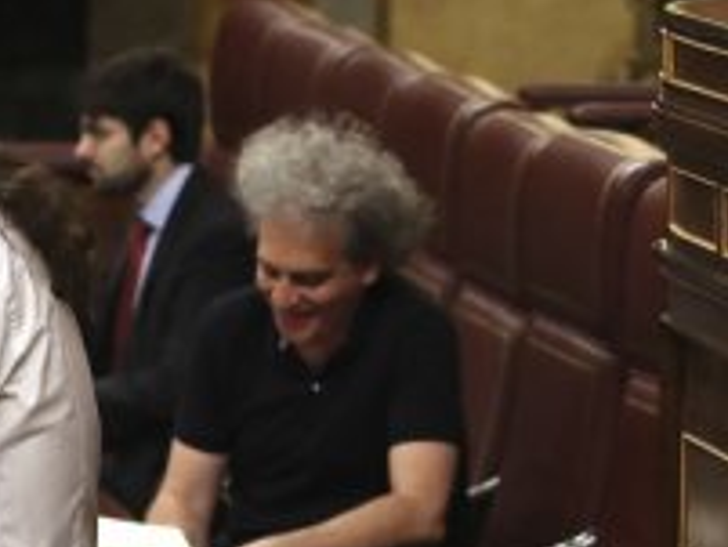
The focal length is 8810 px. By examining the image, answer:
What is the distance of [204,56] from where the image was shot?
24.0 meters

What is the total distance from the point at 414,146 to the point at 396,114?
14.9 inches

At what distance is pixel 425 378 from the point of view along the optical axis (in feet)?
40.8

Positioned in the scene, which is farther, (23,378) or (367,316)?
(367,316)

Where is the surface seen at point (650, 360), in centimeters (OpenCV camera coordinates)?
(40, 12, 1244)

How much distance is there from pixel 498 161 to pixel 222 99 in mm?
5297

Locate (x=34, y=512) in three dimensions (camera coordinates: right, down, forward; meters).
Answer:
(-0.34, 0.25, 9.04)

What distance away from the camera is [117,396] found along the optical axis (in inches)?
563

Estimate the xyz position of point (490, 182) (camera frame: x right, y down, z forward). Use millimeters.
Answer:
(204, -146, 14184)

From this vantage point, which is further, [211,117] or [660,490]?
[211,117]

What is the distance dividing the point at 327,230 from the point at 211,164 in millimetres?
6336

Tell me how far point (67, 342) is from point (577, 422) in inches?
149

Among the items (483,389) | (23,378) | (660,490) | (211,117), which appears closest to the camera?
(23,378)

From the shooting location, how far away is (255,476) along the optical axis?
1273cm

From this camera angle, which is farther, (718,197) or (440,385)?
(440,385)

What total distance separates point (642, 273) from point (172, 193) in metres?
2.57

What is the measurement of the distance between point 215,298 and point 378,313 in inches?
51.0

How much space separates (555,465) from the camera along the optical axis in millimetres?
12972

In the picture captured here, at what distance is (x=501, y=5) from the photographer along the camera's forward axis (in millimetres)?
24745

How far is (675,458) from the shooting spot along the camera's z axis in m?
11.0

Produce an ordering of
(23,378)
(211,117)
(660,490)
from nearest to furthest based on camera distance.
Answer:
(23,378) → (660,490) → (211,117)

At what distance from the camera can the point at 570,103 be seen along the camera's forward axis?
19.8 metres

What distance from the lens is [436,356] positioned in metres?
12.5
